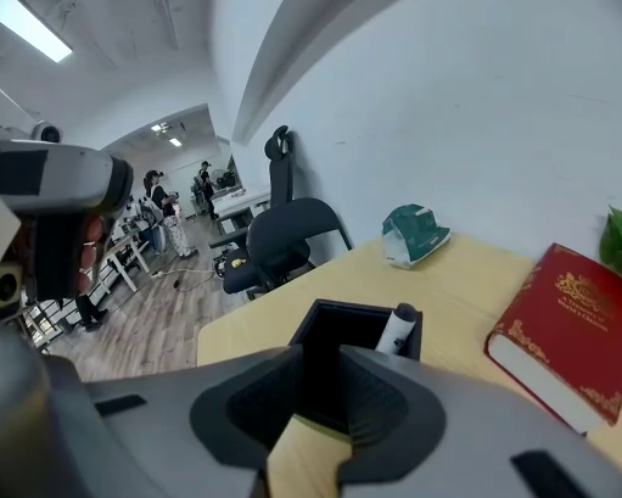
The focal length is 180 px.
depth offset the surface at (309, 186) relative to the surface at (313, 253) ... -439 mm
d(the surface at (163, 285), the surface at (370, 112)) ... 3075 mm
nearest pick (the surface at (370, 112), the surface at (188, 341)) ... the surface at (370, 112)
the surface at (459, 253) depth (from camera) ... 318 mm
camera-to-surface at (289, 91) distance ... 806 mm
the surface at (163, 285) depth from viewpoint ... 2260 mm
